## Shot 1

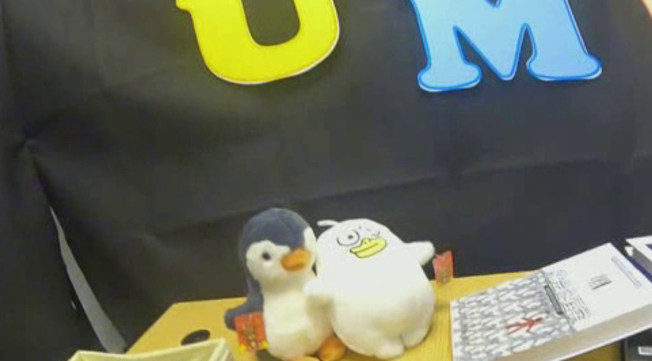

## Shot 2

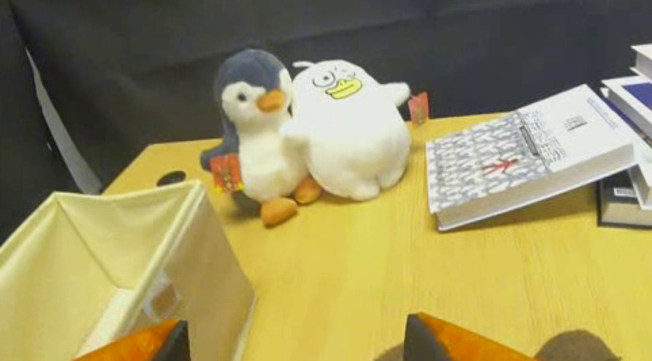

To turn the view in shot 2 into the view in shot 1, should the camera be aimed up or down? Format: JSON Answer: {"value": "up"}
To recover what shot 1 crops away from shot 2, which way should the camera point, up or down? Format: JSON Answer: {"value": "down"}
